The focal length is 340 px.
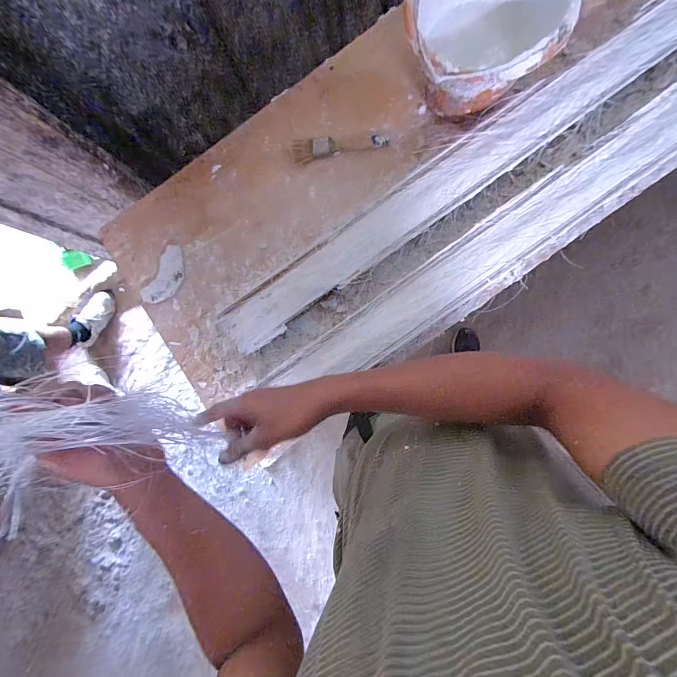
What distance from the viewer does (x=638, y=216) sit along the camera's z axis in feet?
4.534

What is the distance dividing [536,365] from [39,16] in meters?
1.909

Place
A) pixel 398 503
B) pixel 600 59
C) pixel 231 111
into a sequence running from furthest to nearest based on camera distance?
pixel 231 111
pixel 600 59
pixel 398 503

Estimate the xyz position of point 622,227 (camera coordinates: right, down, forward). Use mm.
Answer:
(1157, -454, 1396)

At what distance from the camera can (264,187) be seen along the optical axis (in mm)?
718

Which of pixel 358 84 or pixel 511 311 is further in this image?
pixel 511 311

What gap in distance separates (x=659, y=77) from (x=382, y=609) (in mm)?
1000

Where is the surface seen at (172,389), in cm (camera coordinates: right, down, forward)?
(-77.8, 24.1, 160.3)

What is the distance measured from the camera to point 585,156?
0.613 m

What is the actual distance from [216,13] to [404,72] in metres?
0.713

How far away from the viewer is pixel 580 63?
0.620 meters

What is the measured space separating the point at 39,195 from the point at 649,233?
2105 millimetres

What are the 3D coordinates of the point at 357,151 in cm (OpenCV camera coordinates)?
(3.9, -38.5, 70.4)

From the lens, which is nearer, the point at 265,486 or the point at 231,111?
the point at 231,111

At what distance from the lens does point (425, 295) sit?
0.619 metres

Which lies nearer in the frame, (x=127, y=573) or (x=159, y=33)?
(x=159, y=33)

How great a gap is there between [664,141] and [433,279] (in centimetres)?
47.2

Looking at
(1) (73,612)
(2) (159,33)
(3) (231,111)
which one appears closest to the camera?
(2) (159,33)

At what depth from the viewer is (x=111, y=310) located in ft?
5.092

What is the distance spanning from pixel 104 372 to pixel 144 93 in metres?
1.203

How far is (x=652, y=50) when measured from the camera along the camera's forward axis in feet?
1.995

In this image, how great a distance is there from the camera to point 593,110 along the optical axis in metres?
0.620

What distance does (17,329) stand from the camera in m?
1.094
